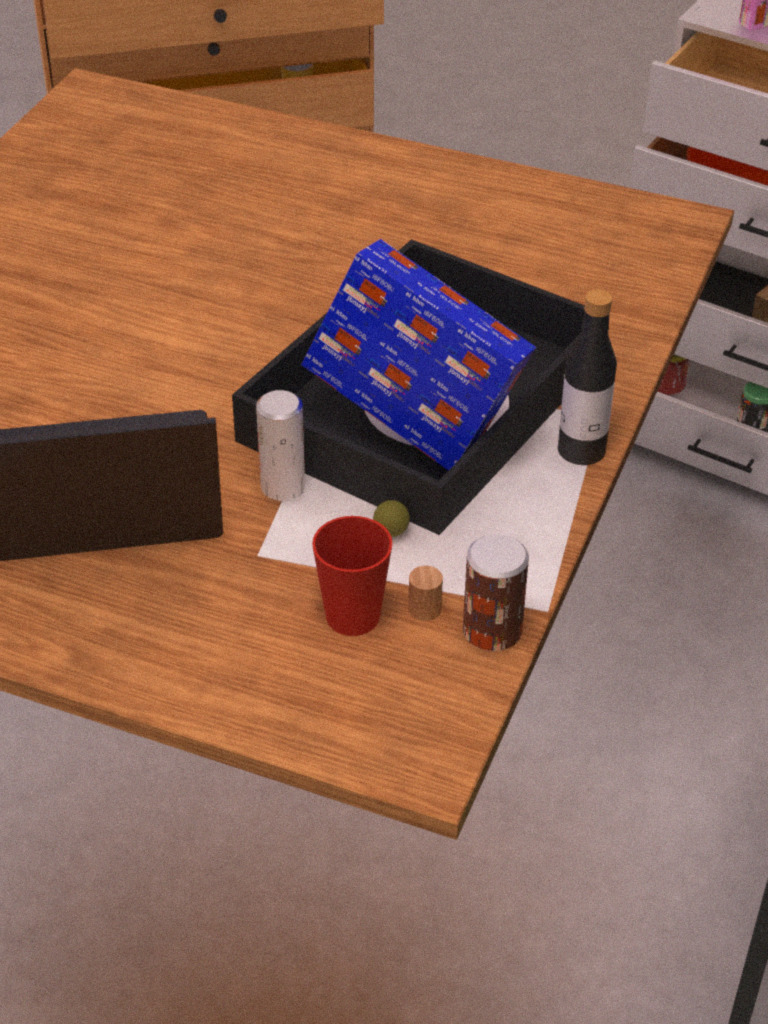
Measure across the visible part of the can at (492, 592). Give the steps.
Actual span ≈ 6.4 cm
Opposite edges: (465, 591), (525, 594)
Span in pixels = √((525 - 465)² + (594 - 591)²) = 60 px
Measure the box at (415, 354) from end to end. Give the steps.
Actual span ≈ 23.3 cm
Opposite edges: (334, 298), (496, 411)
Span in pixels = √((496 - 334)² + (411 - 298)²) = 198 px
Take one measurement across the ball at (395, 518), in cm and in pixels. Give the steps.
Actual span ≈ 4.0 cm
Opposite edges: (380, 504), (405, 528)
Span in pixels = √((405 - 380)² + (528 - 504)²) = 35 px
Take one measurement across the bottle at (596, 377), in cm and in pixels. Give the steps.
Actual span ≈ 5.8 cm
Opposite edges: (565, 374), (614, 380)
Span in pixels = √((614 - 565)² + (380 - 374)²) = 49 px
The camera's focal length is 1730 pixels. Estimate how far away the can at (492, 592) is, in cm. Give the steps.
Depth = focal length × actual span / span in pixels = 1730 × 6.4 / 60 = 184.5 cm
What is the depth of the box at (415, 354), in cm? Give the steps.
Depth = focal length × actual span / span in pixels = 1730 × 23.3 / 198 = 203.6 cm
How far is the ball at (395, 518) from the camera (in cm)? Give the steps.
Depth = focal length × actual span / span in pixels = 1730 × 4.0 / 35 = 197.7 cm
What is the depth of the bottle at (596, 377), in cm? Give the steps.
Depth = focal length × actual span / span in pixels = 1730 × 5.8 / 49 = 204.8 cm
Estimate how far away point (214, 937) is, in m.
2.69
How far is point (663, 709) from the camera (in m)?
3.04
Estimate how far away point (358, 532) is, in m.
1.90
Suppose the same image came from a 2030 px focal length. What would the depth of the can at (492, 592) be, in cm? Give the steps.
Depth = focal length × actual span / span in pixels = 2030 × 6.4 / 60 = 216.5 cm
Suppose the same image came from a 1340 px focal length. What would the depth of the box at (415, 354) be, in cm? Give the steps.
Depth = focal length × actual span / span in pixels = 1340 × 23.3 / 198 = 157.7 cm
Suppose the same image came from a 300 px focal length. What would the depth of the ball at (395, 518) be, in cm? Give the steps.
Depth = focal length × actual span / span in pixels = 300 × 4.0 / 35 = 34.3 cm
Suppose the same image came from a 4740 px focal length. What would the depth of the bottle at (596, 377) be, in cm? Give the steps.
Depth = focal length × actual span / span in pixels = 4740 × 5.8 / 49 = 561.1 cm
